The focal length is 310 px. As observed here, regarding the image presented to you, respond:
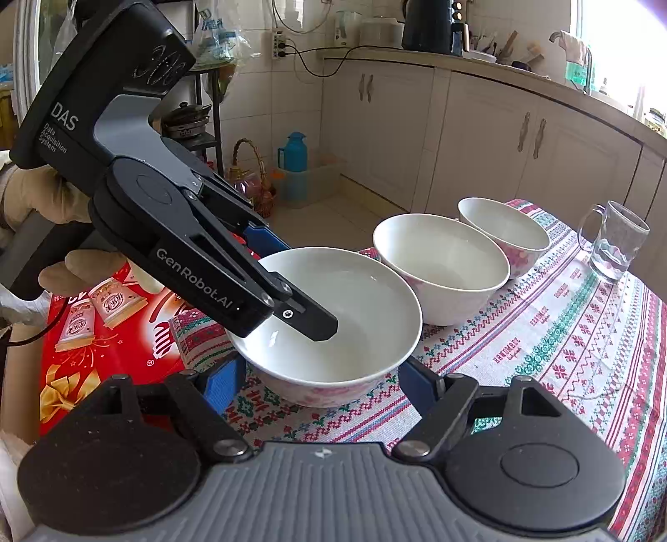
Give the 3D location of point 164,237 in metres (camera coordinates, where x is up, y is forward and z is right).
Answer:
(0.015, 0.085, -0.049)

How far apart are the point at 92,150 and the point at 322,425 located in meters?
0.176

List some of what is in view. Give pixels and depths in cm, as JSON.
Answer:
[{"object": "red box", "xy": [108, 330], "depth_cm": 36.4}]

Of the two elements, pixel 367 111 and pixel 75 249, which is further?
pixel 367 111

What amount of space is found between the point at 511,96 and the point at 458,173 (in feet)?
1.261

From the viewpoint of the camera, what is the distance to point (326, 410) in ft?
0.572

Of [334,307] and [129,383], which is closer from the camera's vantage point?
[129,383]

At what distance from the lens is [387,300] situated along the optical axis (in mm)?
177

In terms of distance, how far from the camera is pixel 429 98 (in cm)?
101.2

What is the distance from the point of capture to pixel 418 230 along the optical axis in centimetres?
26.3

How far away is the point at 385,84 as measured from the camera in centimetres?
115.3

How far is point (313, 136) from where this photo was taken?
1644 mm

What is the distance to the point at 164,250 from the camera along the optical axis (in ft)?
0.284

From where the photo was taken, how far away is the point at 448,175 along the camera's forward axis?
1098mm

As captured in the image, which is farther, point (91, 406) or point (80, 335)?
point (80, 335)

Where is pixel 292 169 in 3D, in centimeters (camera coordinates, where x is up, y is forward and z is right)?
(59.7, 149.5, -16.6)

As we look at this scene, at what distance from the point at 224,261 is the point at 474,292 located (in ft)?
0.500

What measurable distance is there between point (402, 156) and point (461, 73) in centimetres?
48.5
